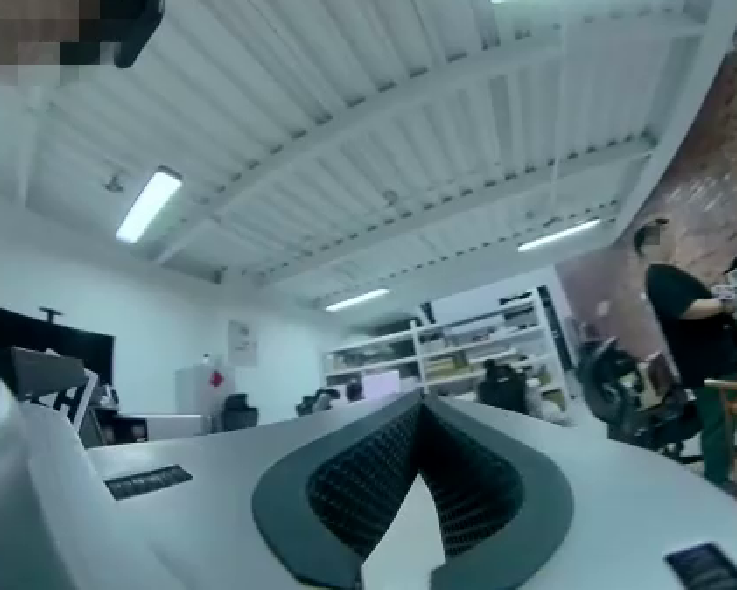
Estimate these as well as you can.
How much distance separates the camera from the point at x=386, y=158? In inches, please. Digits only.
122.7
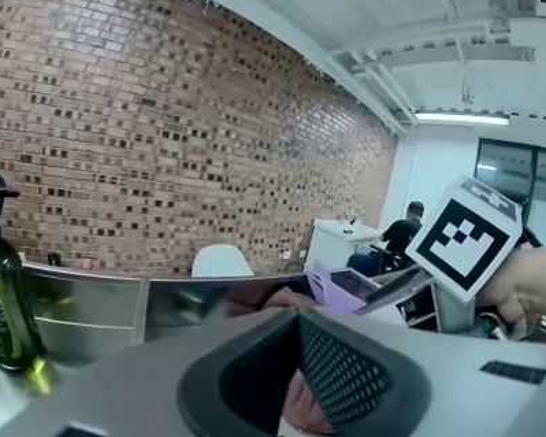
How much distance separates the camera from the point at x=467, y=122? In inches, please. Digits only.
110.9
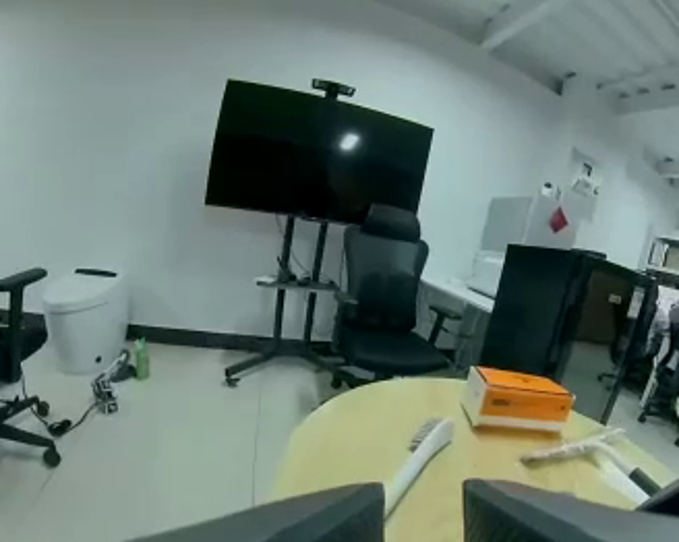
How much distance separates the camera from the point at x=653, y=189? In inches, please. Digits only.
162.6
